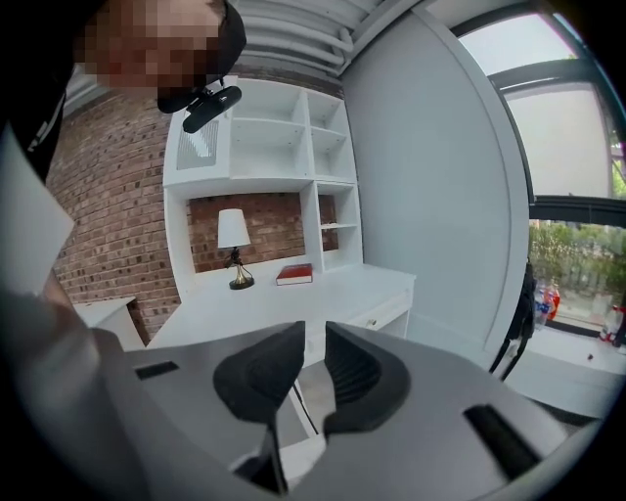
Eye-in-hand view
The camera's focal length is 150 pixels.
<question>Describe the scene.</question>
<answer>A wide fisheye view shows a white desk with a shelving hutch against a brick wall. A lamp and a red book sit on the desk, and a window is on the right. A gray gripper with black fingers fills the bottom, and a person with a blurred face leans in at the upper left.</answer>
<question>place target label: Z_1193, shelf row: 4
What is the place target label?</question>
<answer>Z_1193</answer>
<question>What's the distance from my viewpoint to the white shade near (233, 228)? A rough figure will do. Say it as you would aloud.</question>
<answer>Sixty-two centimetres</answer>
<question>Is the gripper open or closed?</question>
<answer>The gripper is open, with a gap between its two black fingers.</answer>
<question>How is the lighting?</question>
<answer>The scene is brightly lit, with daylight coming through the window on the right.</answer>
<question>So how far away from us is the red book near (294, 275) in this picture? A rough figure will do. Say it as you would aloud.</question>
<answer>Seventy-one centimetres</answer>
